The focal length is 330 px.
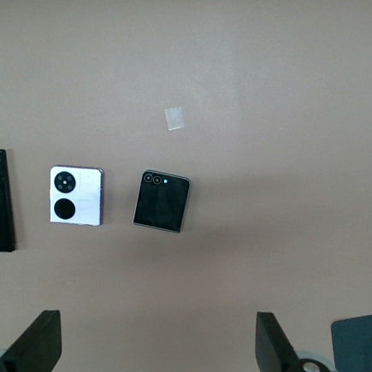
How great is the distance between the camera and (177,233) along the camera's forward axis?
1.661 ft

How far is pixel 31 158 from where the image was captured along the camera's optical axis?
19.31 inches

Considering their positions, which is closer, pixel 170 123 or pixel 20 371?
pixel 20 371

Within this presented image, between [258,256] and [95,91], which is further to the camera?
[258,256]

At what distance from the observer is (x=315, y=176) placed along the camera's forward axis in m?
0.496

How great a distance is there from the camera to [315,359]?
53.9cm

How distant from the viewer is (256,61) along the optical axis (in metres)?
0.470

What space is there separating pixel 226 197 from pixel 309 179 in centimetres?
12.6

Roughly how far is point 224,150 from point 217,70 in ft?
0.368

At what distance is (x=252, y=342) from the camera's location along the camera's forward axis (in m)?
0.535

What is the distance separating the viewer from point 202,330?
0.532 meters

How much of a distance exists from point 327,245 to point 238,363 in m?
0.245

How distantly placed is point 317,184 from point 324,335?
9.90 inches

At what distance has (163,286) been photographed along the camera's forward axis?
0.521m

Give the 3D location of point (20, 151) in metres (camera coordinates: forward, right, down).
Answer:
(0.489, -0.246, -0.051)

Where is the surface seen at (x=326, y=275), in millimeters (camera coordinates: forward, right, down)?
(520, 221, 142)
